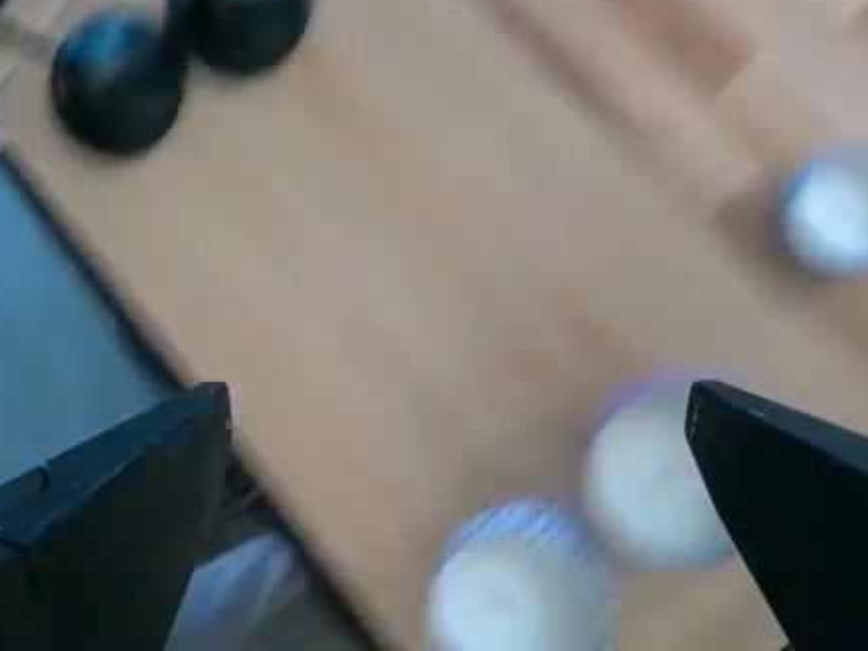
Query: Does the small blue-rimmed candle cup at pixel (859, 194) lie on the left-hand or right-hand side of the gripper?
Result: Right, judging by the image.
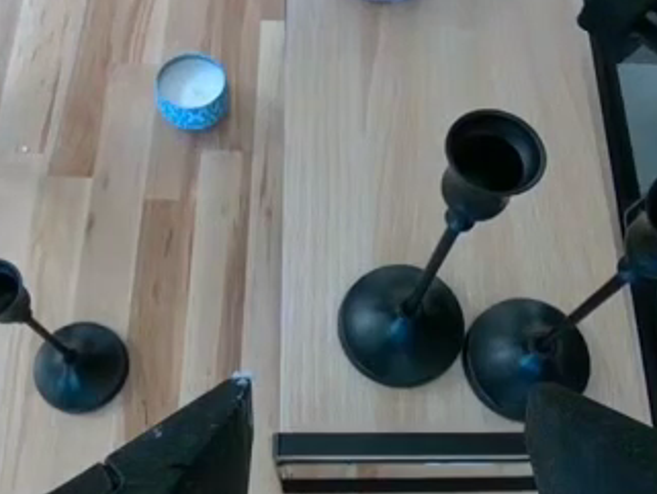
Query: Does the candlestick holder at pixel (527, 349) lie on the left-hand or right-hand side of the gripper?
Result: Right, judging by the image.
